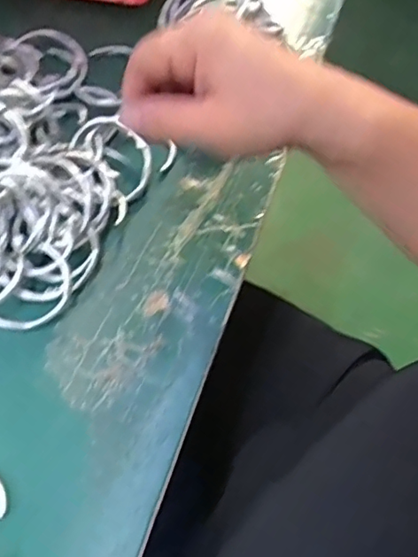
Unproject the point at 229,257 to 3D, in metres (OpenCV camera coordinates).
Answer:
(0.014, -0.013, 0.381)

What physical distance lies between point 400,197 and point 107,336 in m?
0.204

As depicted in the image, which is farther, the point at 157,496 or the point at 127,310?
the point at 127,310

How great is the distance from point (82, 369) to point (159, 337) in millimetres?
54

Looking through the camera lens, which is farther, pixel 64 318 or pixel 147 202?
pixel 147 202

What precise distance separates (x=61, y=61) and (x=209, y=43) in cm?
22.7

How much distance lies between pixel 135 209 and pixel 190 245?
0.163 ft

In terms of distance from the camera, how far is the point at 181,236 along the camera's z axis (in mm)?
383

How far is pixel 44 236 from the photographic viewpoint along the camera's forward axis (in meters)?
0.349

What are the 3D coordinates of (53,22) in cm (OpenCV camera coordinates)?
(-14.6, -23.6, 52.6)

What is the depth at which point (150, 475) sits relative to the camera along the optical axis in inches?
12.20

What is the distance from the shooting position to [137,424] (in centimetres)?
32.4

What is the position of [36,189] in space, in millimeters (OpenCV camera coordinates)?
(-113, -56, 356)

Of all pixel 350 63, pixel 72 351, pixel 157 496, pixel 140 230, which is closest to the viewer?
pixel 157 496

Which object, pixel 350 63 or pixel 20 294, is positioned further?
pixel 350 63

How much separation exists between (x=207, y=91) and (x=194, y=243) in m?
0.121

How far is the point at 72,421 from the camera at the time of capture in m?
0.327

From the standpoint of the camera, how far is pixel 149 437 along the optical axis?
32.0 cm

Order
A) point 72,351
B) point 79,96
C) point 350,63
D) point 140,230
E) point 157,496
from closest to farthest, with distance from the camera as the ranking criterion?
point 157,496
point 72,351
point 140,230
point 79,96
point 350,63

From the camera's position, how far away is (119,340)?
1.147ft

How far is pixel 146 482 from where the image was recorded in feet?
1.011

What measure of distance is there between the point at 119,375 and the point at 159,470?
0.066 metres

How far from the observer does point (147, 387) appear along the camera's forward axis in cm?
33.5
